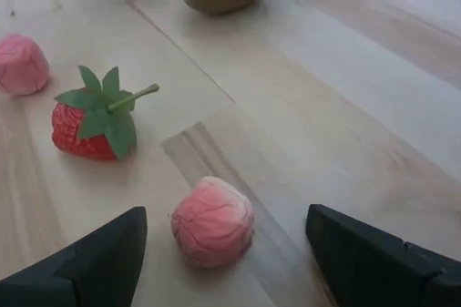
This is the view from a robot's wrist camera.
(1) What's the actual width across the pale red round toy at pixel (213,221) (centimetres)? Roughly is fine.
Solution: roughly 3 cm
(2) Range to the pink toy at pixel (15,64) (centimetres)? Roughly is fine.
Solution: It's about 15 cm away.
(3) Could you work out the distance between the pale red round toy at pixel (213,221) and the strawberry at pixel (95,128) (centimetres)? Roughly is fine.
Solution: Around 6 cm, point to point.
